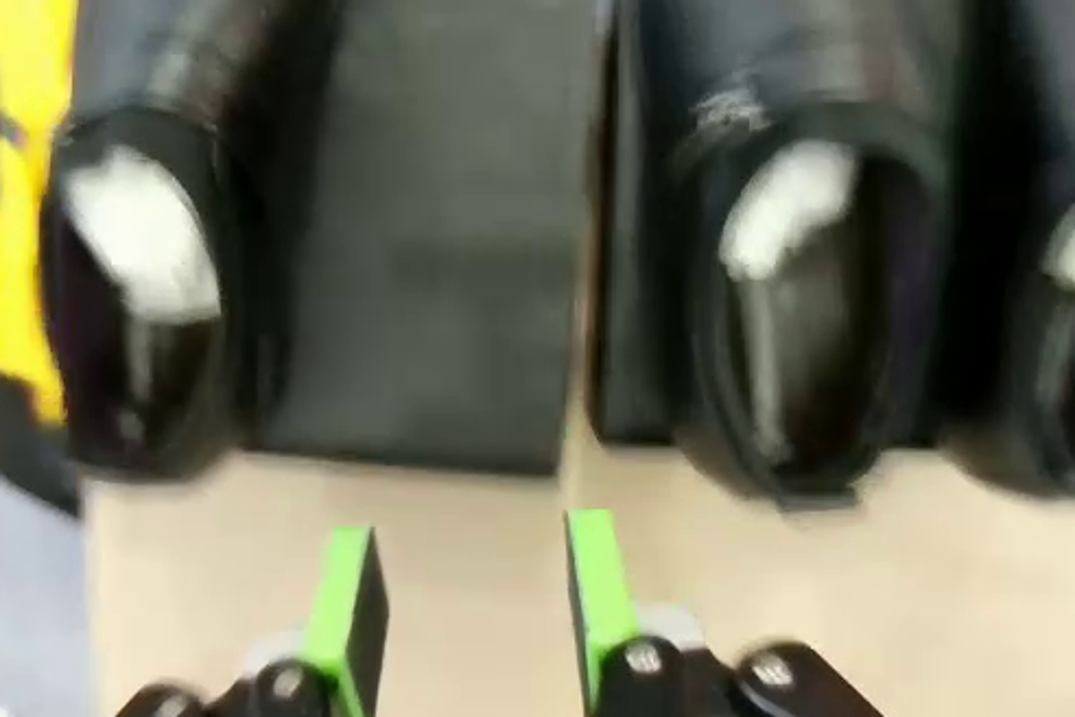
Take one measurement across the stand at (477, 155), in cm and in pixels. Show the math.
Real size: about 9.9 cm
Edge pixels: (319, 135), (581, 169)
Size in pixels = sqrt((581 - 319)^2 + (169 - 135)^2) = 264 px
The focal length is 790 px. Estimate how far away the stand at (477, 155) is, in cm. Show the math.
Depth = focal length * real size / size in pixels = 790 * 9.9 / 264 = 29.6 cm
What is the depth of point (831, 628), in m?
0.353
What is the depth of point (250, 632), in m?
0.383
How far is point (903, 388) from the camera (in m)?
0.213
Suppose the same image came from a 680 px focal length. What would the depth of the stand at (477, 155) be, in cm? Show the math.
Depth = focal length * real size / size in pixels = 680 * 9.9 / 264 = 25.5 cm
